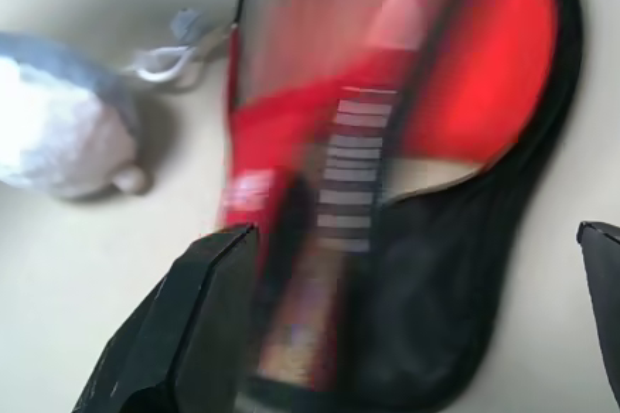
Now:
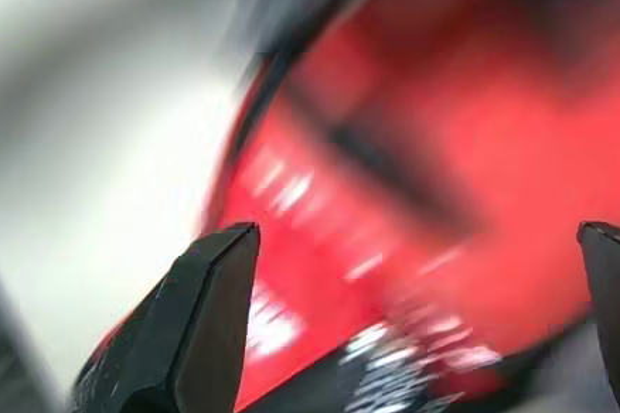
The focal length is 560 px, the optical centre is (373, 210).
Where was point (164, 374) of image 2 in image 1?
on the gripper
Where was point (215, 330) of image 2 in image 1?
on the gripper
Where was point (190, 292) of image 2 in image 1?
on the gripper
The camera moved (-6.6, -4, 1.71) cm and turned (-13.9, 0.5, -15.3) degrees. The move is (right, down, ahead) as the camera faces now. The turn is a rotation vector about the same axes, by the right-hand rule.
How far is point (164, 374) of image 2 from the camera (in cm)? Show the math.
In image 1: it moves with the camera, so can't triangulate
Depth ≈ 7.2 cm
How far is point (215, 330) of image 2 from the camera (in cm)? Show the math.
In image 1: it moves with the camera, so can't triangulate
Depth ≈ 8.9 cm
